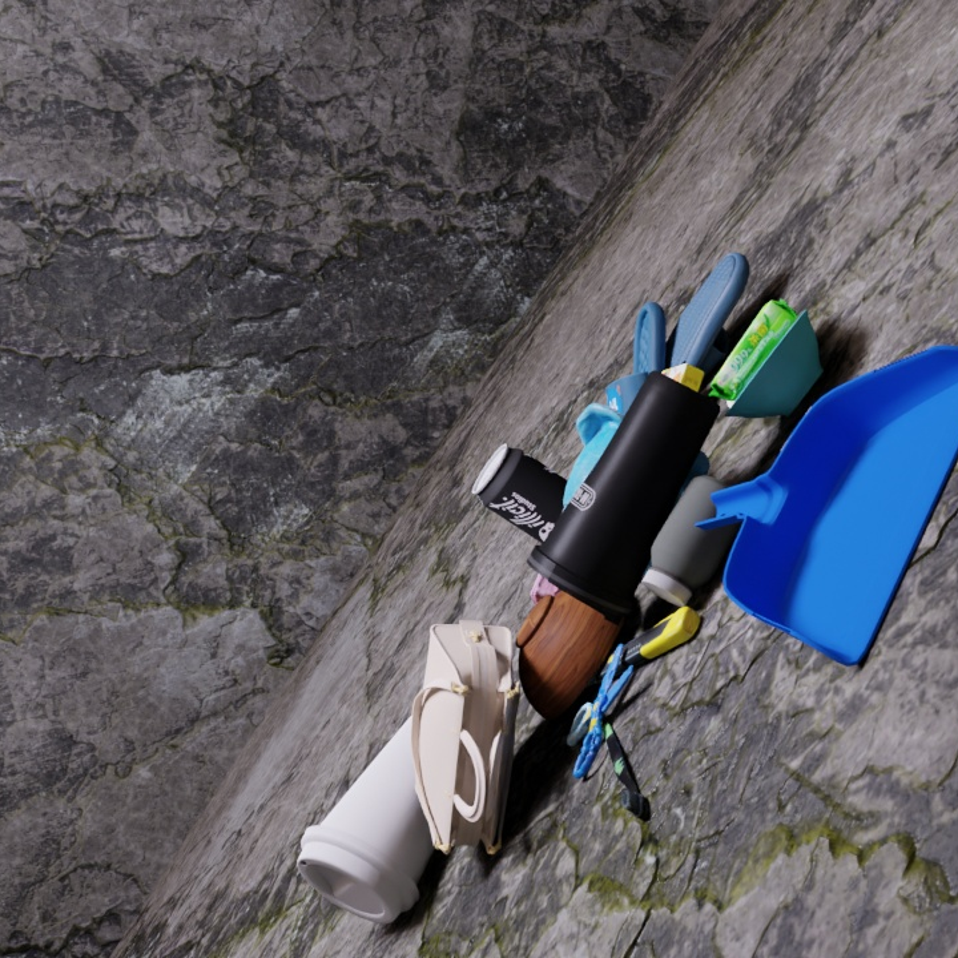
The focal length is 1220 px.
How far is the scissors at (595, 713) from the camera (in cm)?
108.0
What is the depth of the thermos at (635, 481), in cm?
110.2
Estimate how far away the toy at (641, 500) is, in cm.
120.1
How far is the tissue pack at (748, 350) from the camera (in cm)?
116.8
